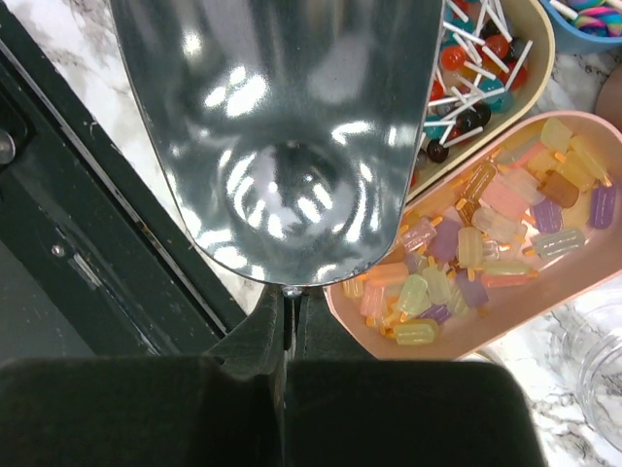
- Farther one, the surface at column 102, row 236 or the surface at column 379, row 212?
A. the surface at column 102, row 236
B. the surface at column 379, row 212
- A
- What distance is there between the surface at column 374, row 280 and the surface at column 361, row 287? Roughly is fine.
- 1 centimetre.
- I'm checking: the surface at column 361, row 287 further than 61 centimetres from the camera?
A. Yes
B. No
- B
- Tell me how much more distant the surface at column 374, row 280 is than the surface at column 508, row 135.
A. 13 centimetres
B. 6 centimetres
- B
